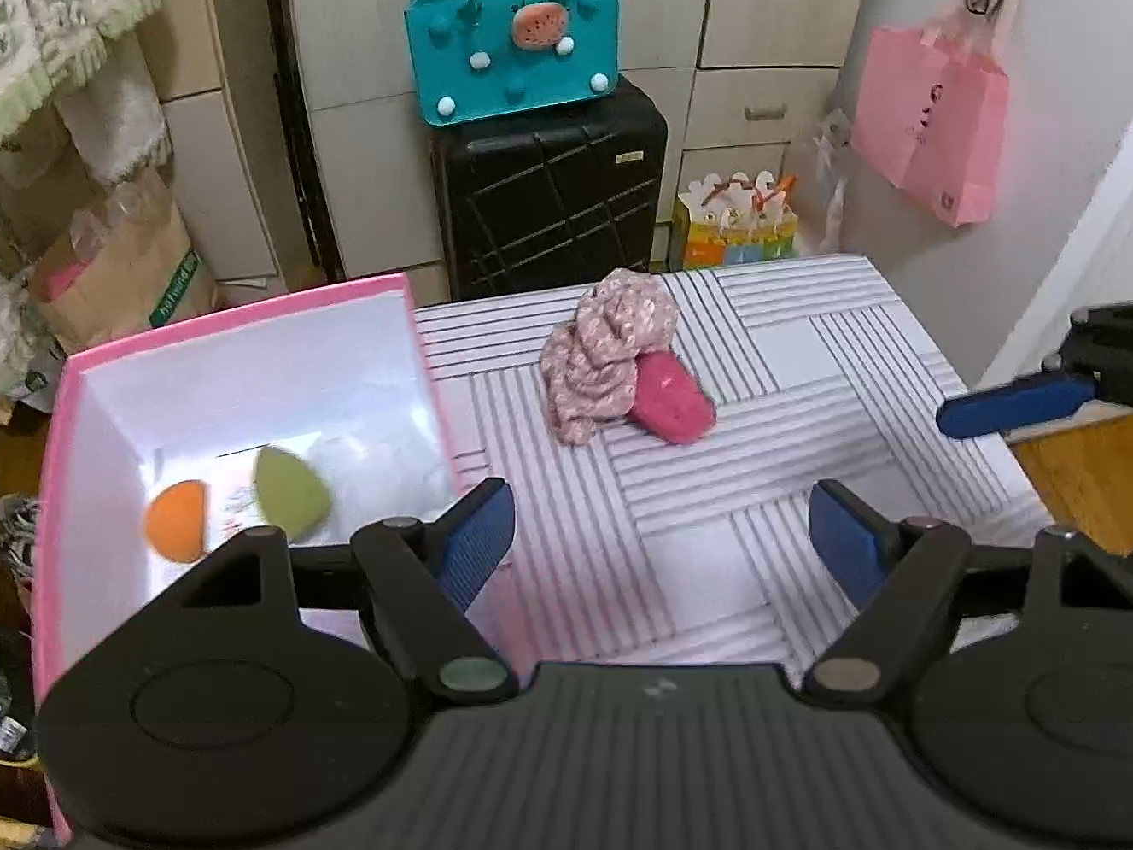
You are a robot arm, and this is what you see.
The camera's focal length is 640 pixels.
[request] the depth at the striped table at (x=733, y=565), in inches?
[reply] 13.2 inches.
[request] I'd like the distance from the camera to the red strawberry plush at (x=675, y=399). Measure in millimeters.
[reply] 361 millimeters.
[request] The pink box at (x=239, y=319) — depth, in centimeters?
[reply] 27.2 centimeters.
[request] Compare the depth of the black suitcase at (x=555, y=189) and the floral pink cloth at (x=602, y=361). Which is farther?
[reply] The black suitcase.
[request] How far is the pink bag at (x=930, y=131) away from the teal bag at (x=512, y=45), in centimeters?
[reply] 66.4 centimeters.
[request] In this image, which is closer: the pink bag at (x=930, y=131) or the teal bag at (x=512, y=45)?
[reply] The teal bag.
